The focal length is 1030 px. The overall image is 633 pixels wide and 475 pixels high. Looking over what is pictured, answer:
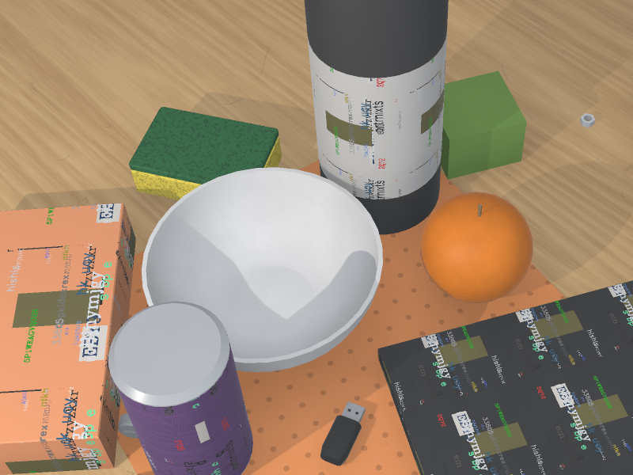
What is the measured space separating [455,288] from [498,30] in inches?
11.68

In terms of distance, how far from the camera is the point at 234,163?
75.7 cm

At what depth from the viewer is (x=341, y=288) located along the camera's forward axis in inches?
27.88

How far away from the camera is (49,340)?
660 mm

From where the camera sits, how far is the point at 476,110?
0.759 metres

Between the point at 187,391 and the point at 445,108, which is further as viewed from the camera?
the point at 445,108

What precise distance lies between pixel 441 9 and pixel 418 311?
208mm

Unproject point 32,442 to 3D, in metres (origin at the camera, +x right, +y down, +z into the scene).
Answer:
(-0.170, 0.123, 0.619)

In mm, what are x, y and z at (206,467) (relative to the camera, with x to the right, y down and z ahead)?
(-64, 134, 602)

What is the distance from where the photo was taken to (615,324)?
2.214ft

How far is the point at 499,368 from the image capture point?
660 millimetres

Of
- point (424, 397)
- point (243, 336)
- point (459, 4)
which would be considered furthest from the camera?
point (459, 4)

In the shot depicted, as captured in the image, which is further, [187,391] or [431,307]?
[431,307]

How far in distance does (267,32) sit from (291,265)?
0.835 feet

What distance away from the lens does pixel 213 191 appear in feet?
2.362

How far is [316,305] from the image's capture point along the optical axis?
709 mm

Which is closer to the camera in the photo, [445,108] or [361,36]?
[361,36]

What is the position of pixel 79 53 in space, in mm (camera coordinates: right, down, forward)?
(-204, -159, 891)

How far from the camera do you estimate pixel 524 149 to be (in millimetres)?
791

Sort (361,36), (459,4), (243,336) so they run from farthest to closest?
(459,4)
(243,336)
(361,36)

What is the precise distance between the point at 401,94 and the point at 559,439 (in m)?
0.232

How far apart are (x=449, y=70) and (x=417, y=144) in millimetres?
188

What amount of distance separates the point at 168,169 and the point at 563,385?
31.8 cm
